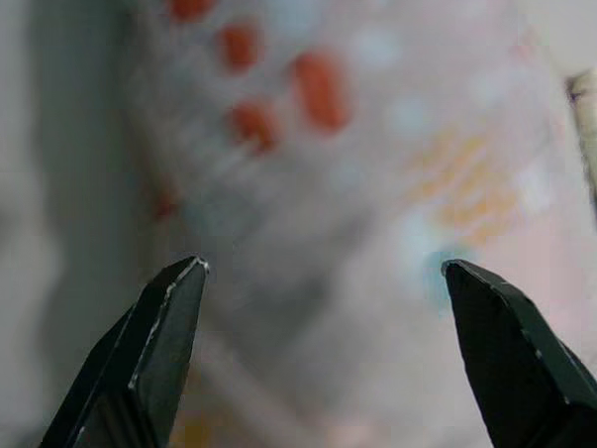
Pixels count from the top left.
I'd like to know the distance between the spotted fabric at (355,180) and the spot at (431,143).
About 4.4 cm.
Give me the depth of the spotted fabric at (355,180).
About 16.2 cm.
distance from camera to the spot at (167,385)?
About 8.2 cm.
